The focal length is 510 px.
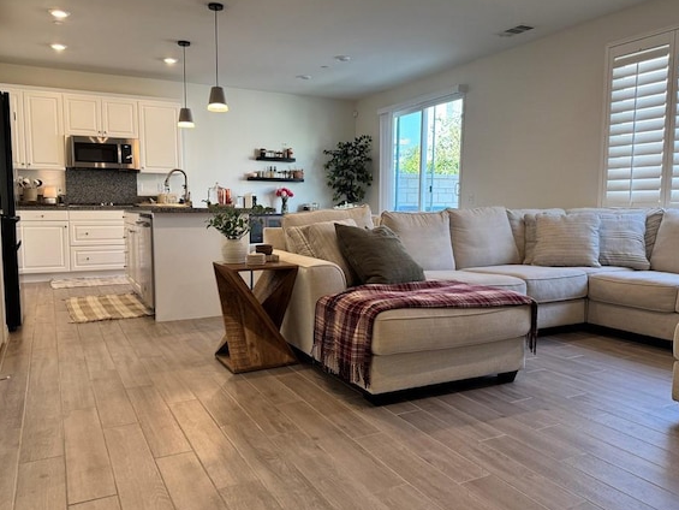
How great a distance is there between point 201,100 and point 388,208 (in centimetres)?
313

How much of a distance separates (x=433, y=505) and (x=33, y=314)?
13.4ft

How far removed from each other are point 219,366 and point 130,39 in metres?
3.87

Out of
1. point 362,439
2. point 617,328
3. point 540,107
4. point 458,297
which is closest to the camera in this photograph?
point 362,439

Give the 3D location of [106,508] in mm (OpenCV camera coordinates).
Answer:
(-746, 810, 1625)

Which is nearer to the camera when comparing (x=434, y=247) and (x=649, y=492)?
(x=649, y=492)

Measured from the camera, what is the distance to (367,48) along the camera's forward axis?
5.56 metres

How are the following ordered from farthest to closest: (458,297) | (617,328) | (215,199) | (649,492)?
(215,199), (617,328), (458,297), (649,492)

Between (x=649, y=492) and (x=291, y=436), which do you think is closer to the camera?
(x=649, y=492)

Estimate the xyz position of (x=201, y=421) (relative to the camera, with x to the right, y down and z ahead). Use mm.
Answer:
(-623, 750, 2292)

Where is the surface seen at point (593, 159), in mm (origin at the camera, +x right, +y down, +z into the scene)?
(2390, -901, 4844)

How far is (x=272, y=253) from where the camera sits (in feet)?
11.0

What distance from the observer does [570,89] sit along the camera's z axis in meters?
5.03

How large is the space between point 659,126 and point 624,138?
0.99 feet

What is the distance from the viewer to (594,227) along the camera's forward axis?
4.25 metres

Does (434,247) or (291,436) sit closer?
(291,436)

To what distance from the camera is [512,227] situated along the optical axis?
4.55 metres

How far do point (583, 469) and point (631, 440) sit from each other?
40 centimetres

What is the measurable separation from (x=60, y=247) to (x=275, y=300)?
4336 millimetres

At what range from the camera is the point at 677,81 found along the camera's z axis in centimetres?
416

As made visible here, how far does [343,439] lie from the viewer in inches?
83.8

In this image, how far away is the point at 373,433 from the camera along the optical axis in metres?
2.19

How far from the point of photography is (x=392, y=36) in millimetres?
5152
